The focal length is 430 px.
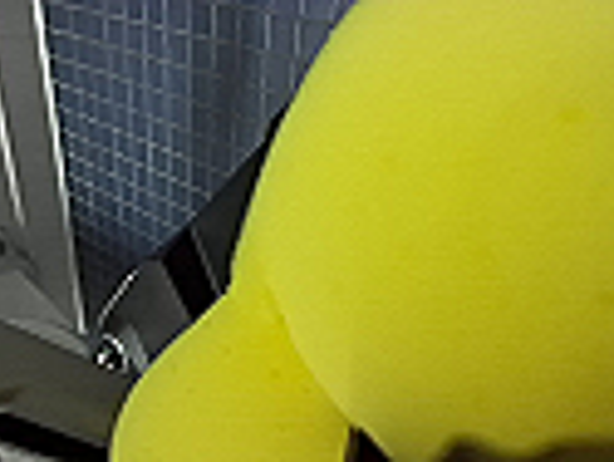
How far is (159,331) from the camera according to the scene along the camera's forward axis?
47.4 centimetres

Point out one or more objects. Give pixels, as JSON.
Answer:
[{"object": "bright yellow sponge", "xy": [518, 233]}]

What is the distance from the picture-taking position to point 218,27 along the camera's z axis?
0.64 metres

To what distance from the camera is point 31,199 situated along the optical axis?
3.427 feet

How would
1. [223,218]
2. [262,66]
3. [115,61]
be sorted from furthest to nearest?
[115,61] → [262,66] → [223,218]

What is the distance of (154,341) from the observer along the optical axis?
19.14 inches

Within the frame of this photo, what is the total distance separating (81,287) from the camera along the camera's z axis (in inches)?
48.63

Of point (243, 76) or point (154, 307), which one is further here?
point (243, 76)

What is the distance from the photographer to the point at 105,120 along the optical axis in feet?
2.97

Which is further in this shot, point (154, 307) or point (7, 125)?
point (7, 125)

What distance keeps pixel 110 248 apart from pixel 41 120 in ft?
1.06

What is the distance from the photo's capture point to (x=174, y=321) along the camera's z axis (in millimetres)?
451

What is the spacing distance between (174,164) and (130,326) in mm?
385

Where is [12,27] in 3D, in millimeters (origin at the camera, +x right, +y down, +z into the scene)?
(-592, -411, 891)

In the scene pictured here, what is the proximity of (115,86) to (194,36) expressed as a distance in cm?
25.6

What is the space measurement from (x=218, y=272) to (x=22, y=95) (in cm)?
80.2

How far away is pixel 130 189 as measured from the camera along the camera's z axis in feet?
3.04

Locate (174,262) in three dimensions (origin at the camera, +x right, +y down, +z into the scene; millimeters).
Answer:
(-136, 33, 449)
